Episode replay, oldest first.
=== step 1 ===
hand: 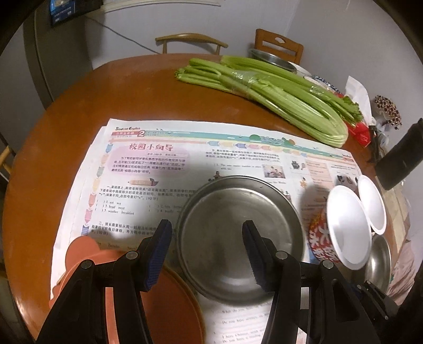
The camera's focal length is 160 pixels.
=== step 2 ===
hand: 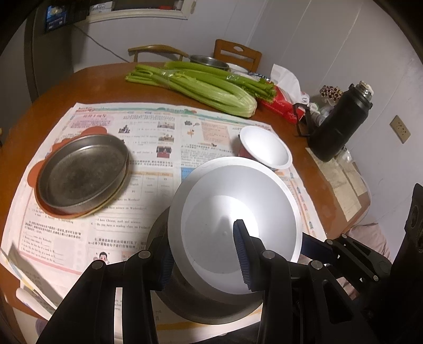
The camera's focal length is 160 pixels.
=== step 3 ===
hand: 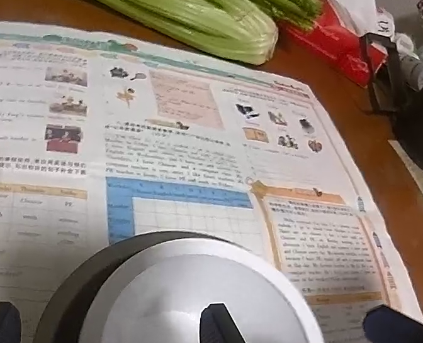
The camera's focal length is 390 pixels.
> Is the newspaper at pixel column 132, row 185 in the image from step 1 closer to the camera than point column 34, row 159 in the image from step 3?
yes
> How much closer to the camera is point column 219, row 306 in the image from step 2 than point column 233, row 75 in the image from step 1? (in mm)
152 mm
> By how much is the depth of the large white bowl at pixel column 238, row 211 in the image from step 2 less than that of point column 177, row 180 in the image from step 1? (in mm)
35 mm
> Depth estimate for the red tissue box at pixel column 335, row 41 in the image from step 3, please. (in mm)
526 mm
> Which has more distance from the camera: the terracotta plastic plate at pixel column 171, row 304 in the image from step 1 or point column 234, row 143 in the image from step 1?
point column 234, row 143 in the image from step 1
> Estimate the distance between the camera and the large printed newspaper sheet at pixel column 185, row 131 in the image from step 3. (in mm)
308 mm
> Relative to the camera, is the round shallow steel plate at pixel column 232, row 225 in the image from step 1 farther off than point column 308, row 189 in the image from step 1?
no
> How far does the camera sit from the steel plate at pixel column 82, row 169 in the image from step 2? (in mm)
179 mm
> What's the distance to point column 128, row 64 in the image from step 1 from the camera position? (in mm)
358 mm
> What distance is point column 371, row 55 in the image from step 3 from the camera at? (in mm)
508 mm
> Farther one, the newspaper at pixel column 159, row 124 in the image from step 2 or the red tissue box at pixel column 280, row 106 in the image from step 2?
the red tissue box
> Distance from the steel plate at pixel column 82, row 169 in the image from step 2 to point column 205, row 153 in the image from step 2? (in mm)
207 mm
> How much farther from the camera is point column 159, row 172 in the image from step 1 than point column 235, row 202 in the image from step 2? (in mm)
35 mm
